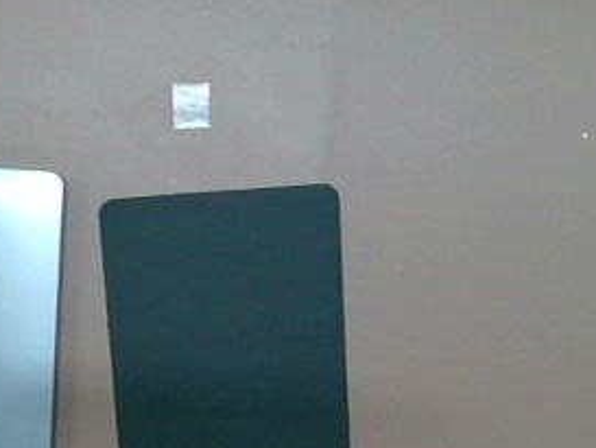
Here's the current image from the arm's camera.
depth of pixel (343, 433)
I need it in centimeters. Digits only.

59.4

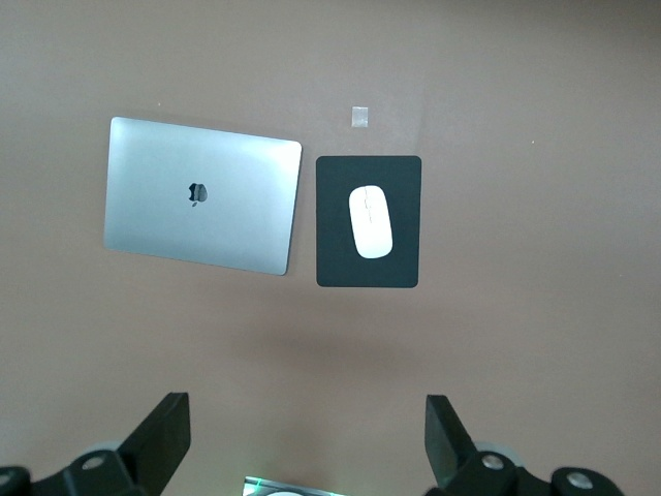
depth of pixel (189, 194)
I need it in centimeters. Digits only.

63.0

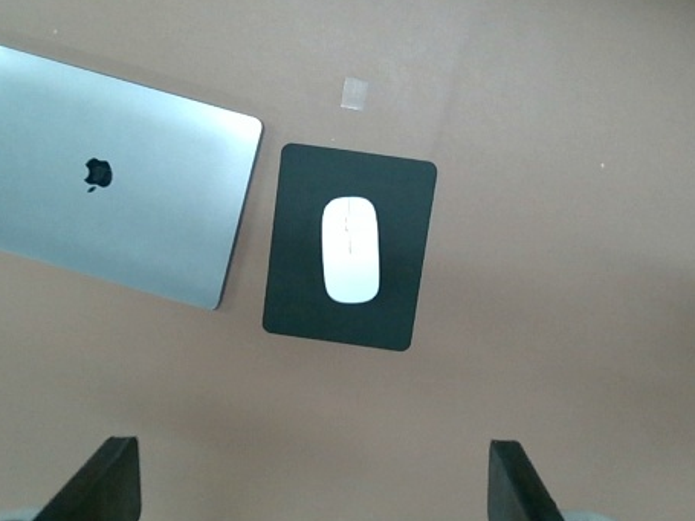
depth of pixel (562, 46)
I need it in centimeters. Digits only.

57.9

